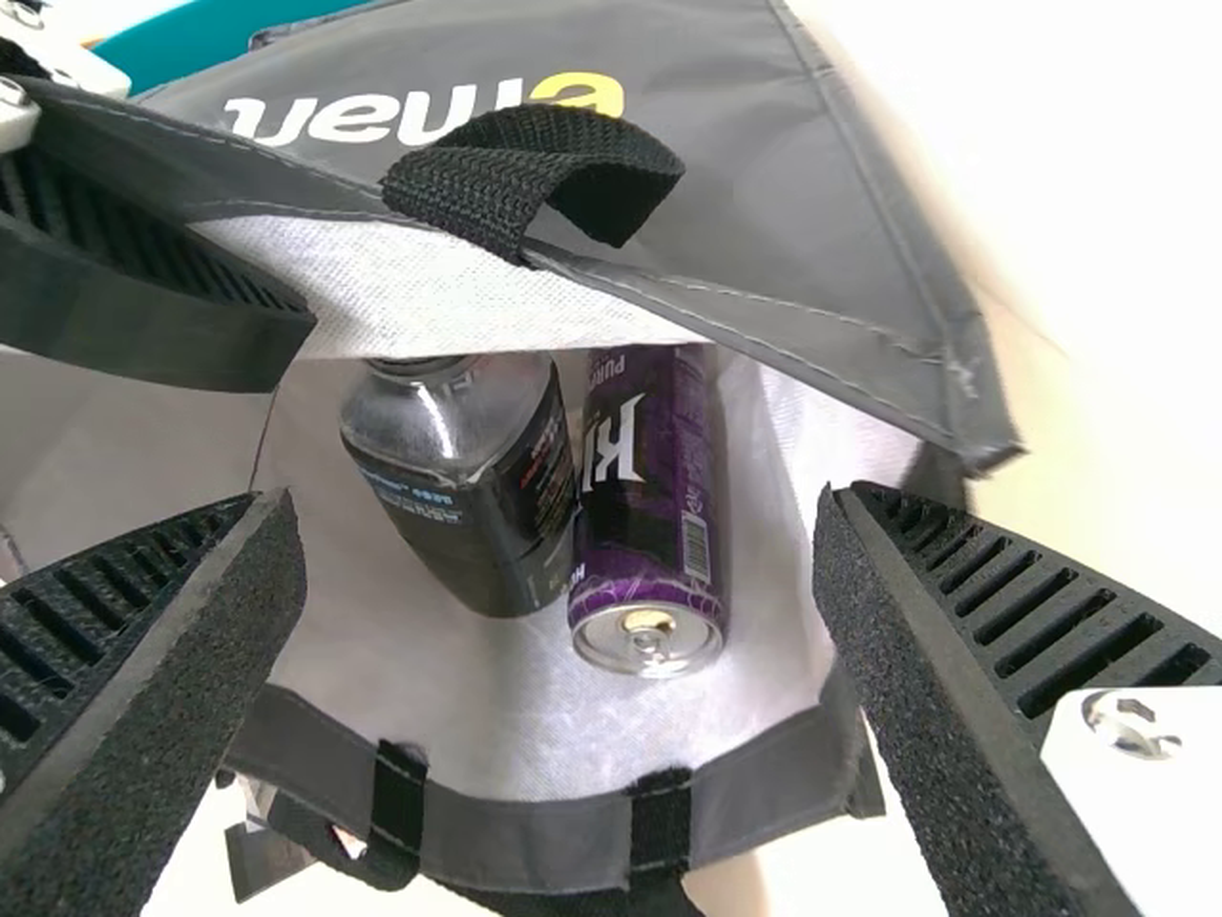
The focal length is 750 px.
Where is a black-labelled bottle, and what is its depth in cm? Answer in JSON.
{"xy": [468, 480], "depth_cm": 24.1}
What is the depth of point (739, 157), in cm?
20.5
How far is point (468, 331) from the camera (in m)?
0.175
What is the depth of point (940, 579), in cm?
8.7
